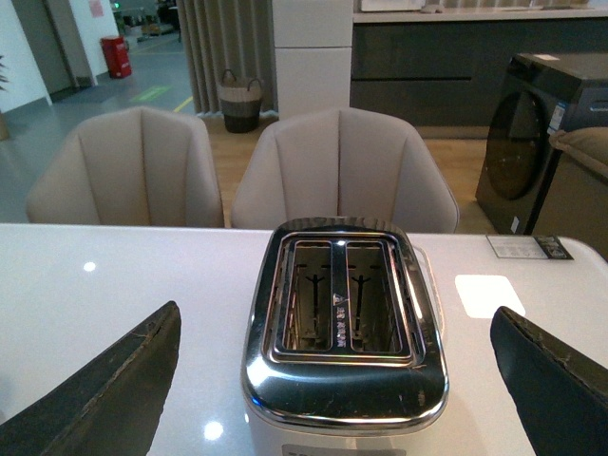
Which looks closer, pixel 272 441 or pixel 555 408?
pixel 555 408

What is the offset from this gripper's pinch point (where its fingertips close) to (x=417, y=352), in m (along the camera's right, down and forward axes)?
(0.074, 0.065, 0.173)

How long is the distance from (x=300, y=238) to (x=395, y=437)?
0.210 meters

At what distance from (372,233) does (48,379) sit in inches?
17.67

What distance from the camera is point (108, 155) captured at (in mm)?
933

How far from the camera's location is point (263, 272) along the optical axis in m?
0.356

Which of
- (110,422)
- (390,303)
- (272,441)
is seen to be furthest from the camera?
(390,303)

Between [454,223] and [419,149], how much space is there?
0.181 metres

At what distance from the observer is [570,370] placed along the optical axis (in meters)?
0.074

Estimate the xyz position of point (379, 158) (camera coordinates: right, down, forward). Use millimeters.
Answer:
(172, -169, 863)

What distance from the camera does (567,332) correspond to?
540 mm

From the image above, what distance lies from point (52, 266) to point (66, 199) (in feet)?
0.964

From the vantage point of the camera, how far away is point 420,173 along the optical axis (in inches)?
32.58

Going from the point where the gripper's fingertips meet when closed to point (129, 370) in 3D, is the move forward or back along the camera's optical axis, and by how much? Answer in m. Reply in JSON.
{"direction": "back", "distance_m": 0.026}

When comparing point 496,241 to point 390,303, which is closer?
point 390,303

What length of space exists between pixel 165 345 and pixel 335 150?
0.826 meters

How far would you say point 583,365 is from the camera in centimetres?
7.5

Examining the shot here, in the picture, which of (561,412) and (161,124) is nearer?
(561,412)

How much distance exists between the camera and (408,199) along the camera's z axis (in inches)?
33.64

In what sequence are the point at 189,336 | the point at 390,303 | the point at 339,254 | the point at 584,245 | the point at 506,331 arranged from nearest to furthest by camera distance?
1. the point at 506,331
2. the point at 390,303
3. the point at 339,254
4. the point at 189,336
5. the point at 584,245

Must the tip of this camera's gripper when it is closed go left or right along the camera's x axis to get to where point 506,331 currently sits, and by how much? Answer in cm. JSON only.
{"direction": "right", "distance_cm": 4.2}

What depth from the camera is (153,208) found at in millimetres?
976

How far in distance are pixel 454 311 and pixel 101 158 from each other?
0.869 metres

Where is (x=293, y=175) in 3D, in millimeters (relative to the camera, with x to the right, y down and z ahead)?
(-25, -131, 870)

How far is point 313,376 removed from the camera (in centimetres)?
25.7

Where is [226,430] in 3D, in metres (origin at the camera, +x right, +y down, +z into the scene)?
(-0.087, 0.224, 0.423)

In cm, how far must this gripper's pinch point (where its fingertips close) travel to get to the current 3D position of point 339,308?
21.2
